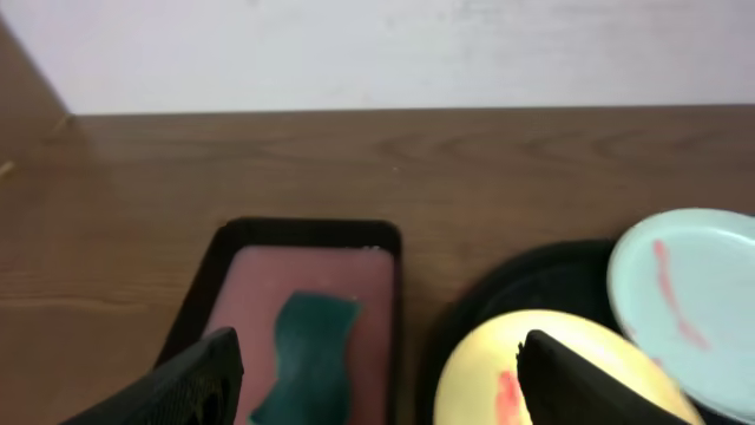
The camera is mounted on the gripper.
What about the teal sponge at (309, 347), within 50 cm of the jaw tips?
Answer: yes
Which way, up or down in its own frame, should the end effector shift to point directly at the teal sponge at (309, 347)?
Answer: down
